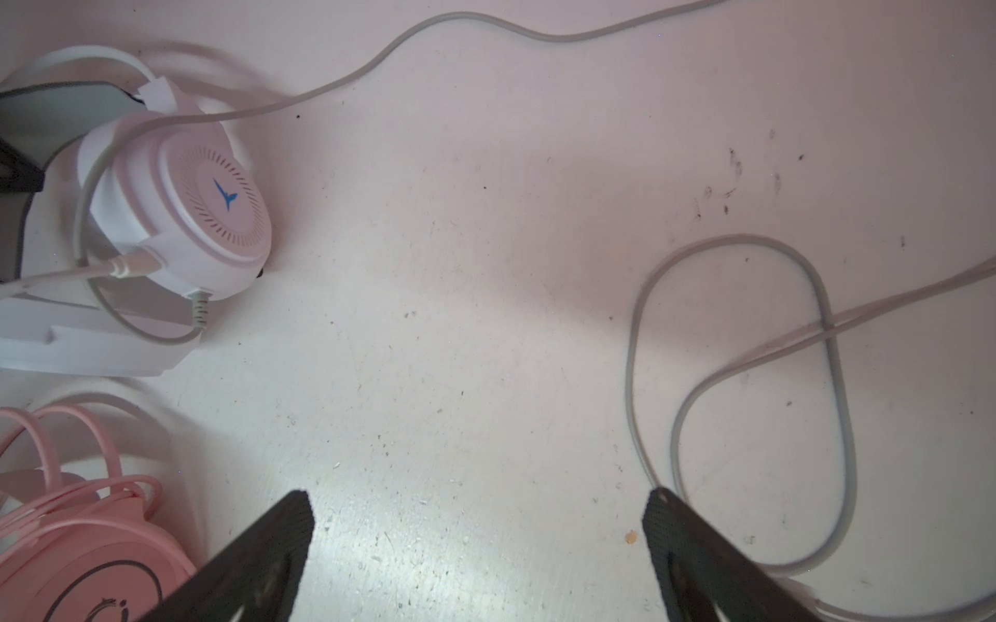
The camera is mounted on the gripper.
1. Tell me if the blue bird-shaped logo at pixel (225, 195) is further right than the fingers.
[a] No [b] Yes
a
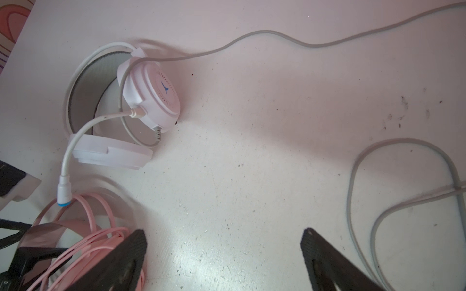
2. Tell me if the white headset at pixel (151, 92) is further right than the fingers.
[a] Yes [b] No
b
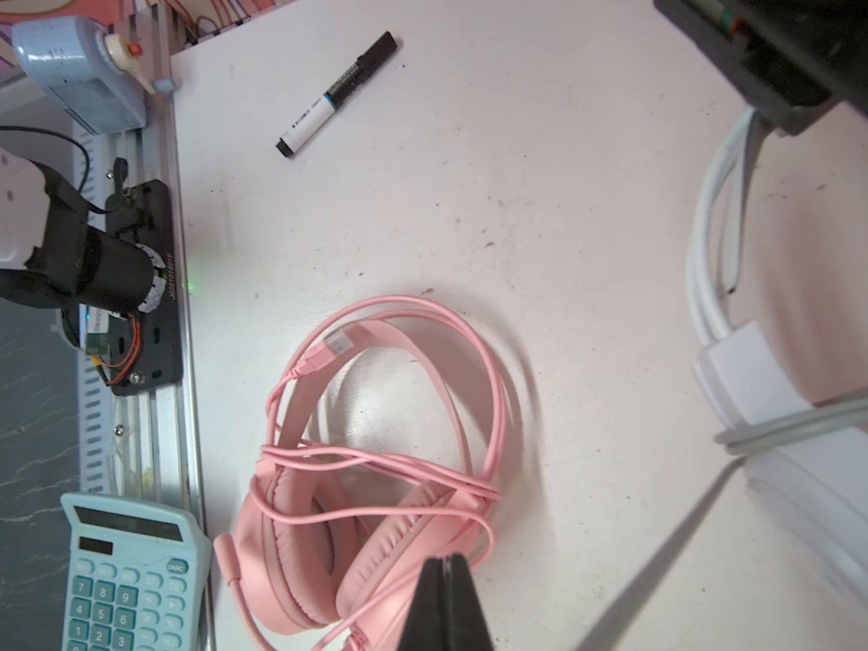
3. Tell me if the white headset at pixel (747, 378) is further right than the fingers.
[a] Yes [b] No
a
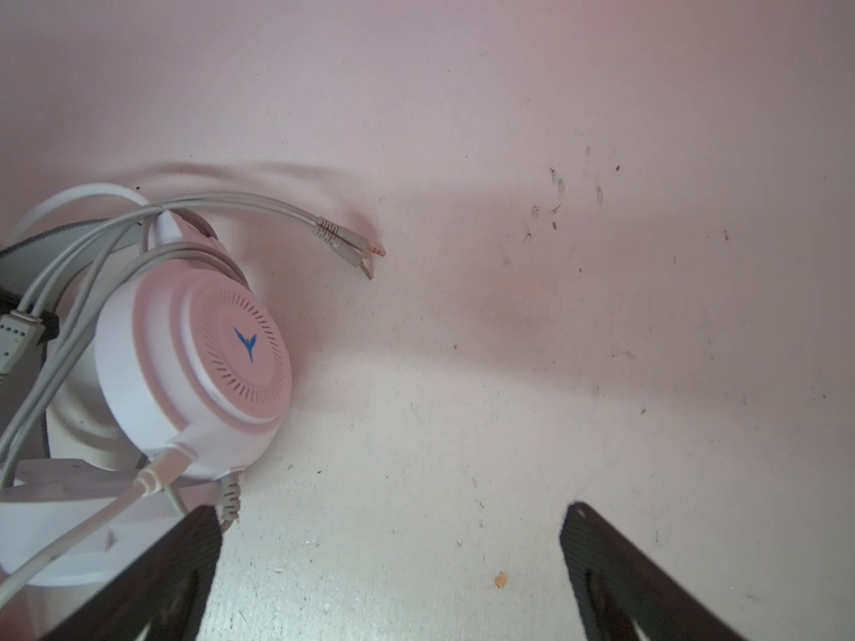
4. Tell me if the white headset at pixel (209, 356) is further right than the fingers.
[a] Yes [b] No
b
